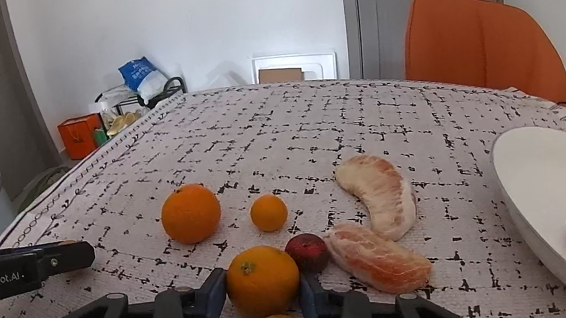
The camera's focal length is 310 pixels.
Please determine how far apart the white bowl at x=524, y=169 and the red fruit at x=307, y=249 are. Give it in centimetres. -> 19.3 cm.
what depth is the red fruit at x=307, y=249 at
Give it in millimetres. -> 171 mm.
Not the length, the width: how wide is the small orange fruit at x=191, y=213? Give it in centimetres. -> 4.3 cm.
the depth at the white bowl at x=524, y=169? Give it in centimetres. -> 18.4 cm.
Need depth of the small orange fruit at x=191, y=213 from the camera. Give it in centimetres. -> 20.0 cm.
